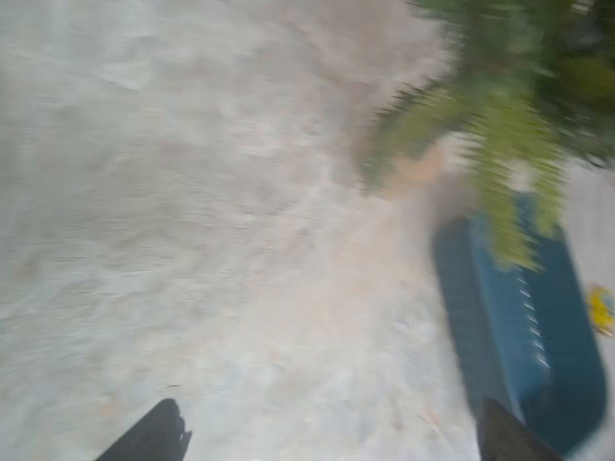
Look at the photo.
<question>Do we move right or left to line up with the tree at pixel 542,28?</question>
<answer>right</answer>
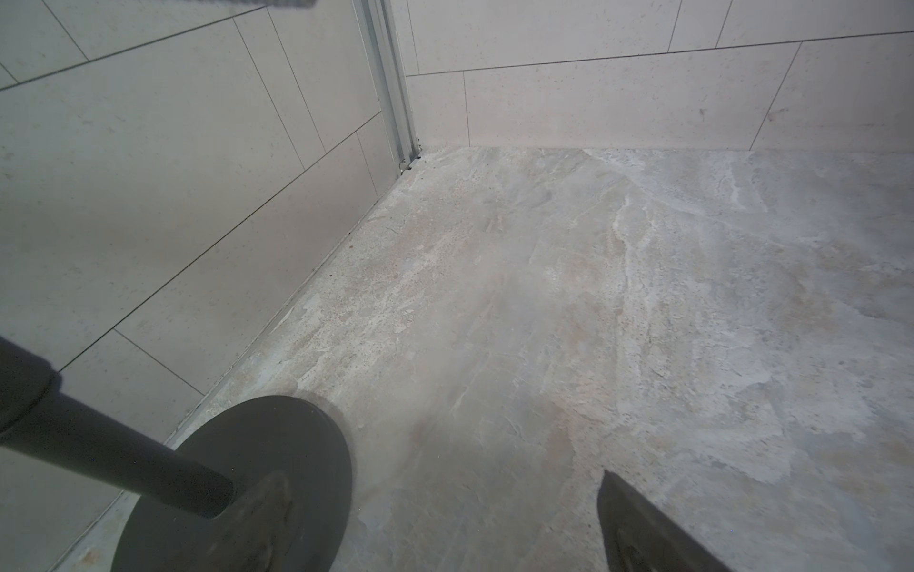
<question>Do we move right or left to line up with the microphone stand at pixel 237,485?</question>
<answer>left</answer>
